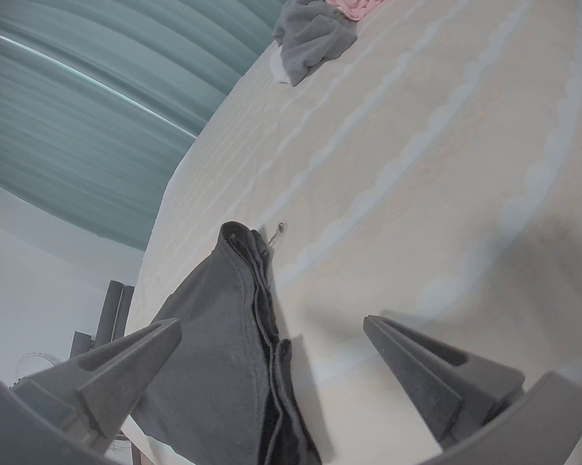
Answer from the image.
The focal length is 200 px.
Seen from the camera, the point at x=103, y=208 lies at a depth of 153.9 cm.
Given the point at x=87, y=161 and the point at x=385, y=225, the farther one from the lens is the point at x=87, y=161.
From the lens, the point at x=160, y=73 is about 94.6 cm away.
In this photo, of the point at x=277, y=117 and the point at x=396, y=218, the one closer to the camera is the point at x=396, y=218.
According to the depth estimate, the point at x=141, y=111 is 108.4 cm from the camera.
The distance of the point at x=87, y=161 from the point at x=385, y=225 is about 218.1 cm.
